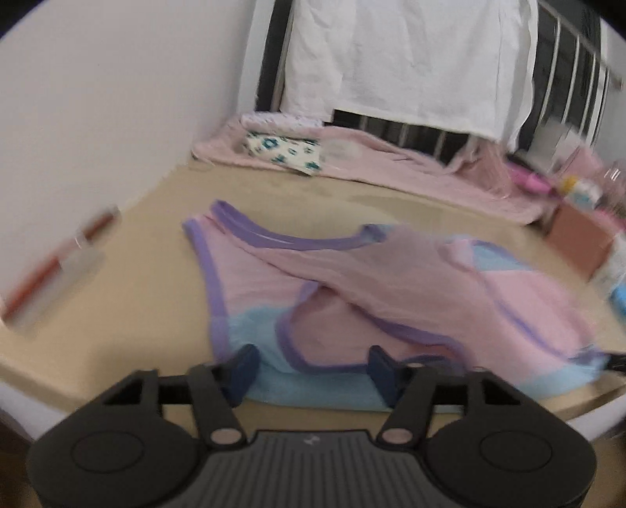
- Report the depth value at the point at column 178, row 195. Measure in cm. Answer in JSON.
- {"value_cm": 37.3}
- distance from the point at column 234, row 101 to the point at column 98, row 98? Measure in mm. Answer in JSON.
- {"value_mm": 646}
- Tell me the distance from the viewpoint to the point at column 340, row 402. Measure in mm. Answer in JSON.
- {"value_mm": 159}
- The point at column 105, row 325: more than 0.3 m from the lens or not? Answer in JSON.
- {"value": false}
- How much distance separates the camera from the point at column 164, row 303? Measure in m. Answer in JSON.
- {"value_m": 0.205}
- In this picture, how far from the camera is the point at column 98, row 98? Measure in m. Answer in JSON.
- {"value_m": 0.196}
